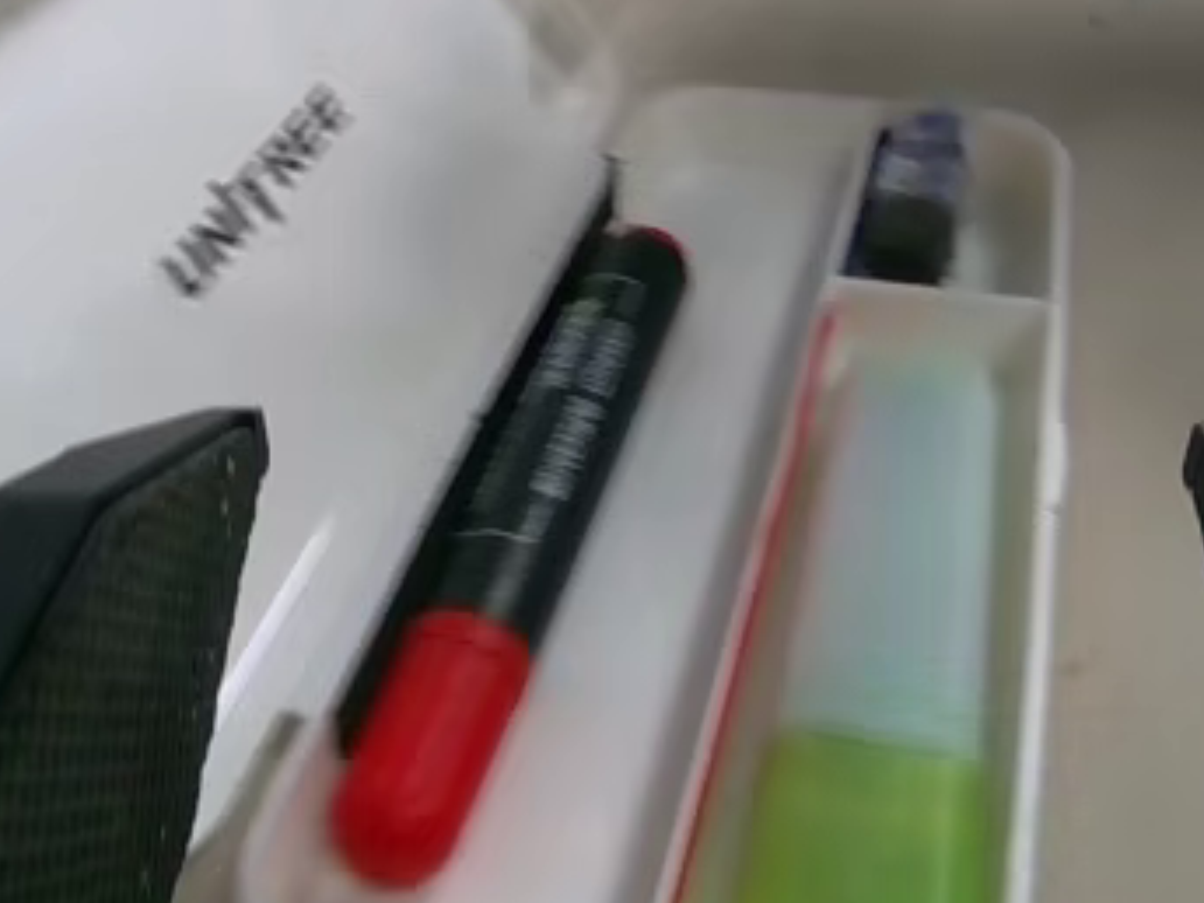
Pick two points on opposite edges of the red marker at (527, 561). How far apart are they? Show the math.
Actual size ≈ 1.6 cm
Edges: (457, 532), (566, 578)
Apparent size = √((566 − 457)² + (578 − 532)²) = 118 px
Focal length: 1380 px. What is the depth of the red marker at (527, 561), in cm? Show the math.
Distance = focal length × actual size / apparent size = 1380 × 1.6 / 118 = 18.7 cm
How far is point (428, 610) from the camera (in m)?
0.176
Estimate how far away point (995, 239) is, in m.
0.251
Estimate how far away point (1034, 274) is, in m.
0.243
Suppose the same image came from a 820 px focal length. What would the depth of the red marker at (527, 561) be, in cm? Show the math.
Distance = focal length × actual size / apparent size = 820 × 1.6 / 118 = 11.1 cm
